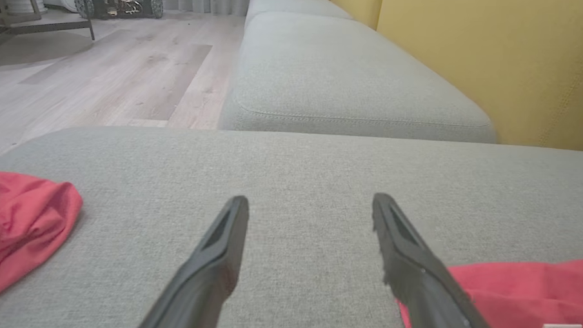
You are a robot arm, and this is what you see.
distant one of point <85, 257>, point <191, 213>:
point <191, 213>
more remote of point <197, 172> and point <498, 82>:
point <498, 82>
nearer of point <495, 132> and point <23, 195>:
point <23, 195>
